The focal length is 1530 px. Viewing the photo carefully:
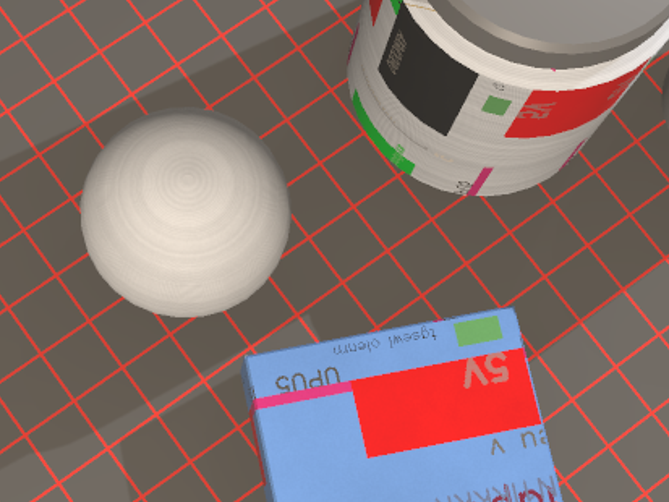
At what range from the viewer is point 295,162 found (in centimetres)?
52.8

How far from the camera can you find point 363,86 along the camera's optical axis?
0.508 meters

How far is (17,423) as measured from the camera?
494 mm

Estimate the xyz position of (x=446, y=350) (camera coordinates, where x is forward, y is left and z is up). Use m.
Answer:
(0.488, -0.035, -0.032)

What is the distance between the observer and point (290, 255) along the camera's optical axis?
519mm

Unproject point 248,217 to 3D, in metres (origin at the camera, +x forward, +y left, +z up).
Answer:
(0.459, 0.026, 0.010)

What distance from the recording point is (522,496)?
1.569 ft

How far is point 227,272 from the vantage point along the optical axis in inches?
18.15

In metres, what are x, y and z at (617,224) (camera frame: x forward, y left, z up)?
(0.535, -0.098, 0.009)

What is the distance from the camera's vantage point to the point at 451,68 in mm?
438

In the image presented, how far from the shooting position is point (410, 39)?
44.4 centimetres

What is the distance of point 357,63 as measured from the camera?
0.510 meters
